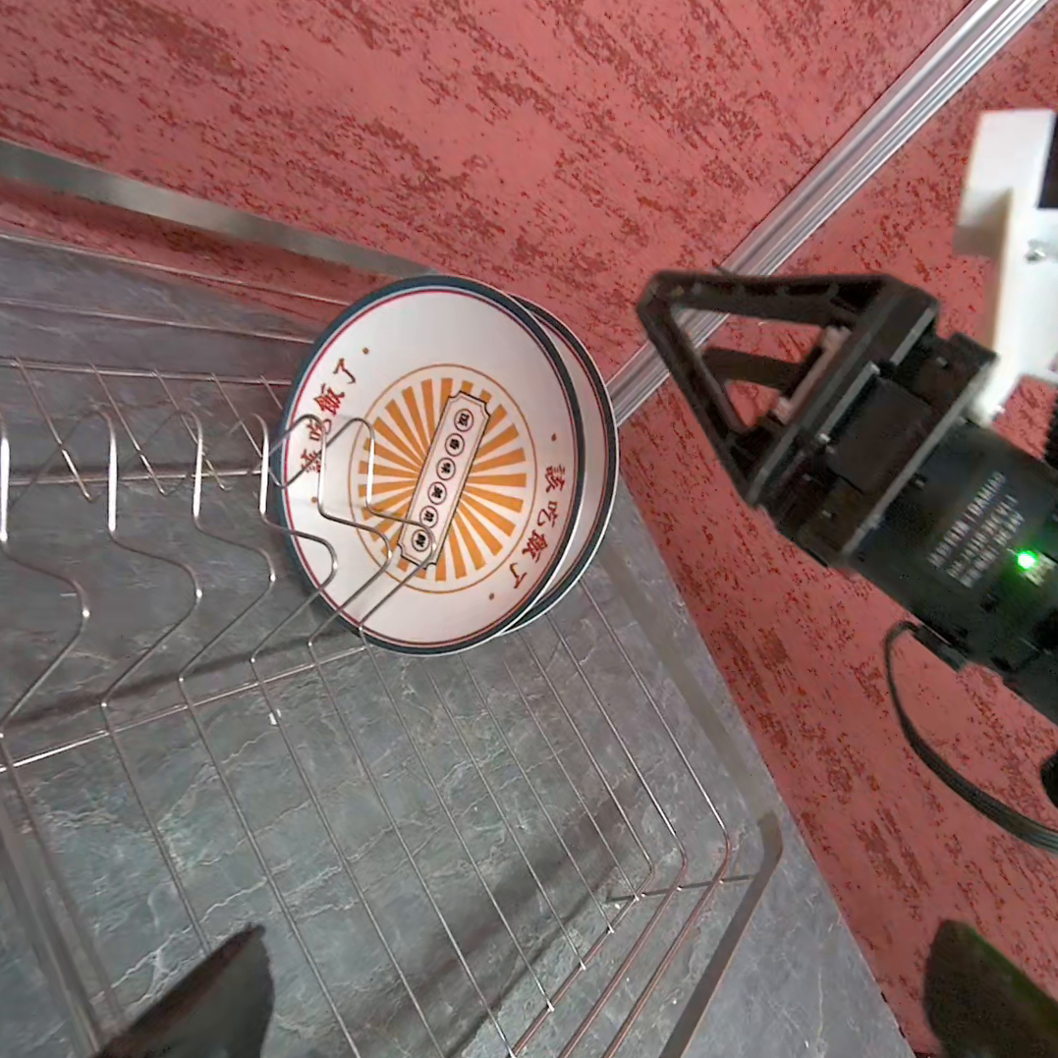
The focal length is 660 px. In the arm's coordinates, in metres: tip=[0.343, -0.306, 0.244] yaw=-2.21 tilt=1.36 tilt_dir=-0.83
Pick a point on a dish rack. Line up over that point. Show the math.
Dish rack: pixel (440, 816)
Going straight down, the gripper lands: below the picture
Error right in the picture: about 0.095 m
Error up in the picture: about 0.154 m
Picture right, in the arm's axes = (cos(yaw), sin(yaw)) = (cos(-2.21), sin(-2.21)) = (-0.597, -0.803)
Picture up, in the arm's axes = (-sin(yaw), cos(yaw)) = (0.803, -0.597)
Move = error right * picture right + error up * picture up = 0.095 * (-0.597, -0.803) + 0.154 * (0.803, -0.597) = (0.067, -0.168) m
Goal = tip + move = (0.343, -0.306) + (0.067, -0.168) = (0.410, -0.474) m
Length of the move = sqrt(0.067^2 + (-0.168)^2) = 0.181 m
Already lined up (within 0.02 m)? 0.181 >= 0.02, so no
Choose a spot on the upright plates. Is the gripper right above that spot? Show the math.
Upright plates: pixel (440, 479)
Going straight down, the gripper lands: below the picture
Error right in the picture: about 0.007 m
Error up in the picture: about 0.258 m
Picture right, in the arm's axes = (cos(yaw), sin(yaw)) = (cos(-2.21), sin(-2.21)) = (-0.597, -0.803)
Picture up, in the arm's axes = (-sin(yaw), cos(yaw)) = (0.803, -0.597)
Move = error right * picture right + error up * picture up = 0.007 * (-0.597, -0.803) + 0.258 * (0.803, -0.597) = (0.203, -0.160) m
Goal = tip + move = (0.343, -0.306) + (0.203, -0.160) = (0.546, -0.466) m
Length of the move = sqrt(0.203^2 + (-0.160)^2) = 0.258 m
Lined up (within 0.02 m)? 0.258 >= 0.02, so no
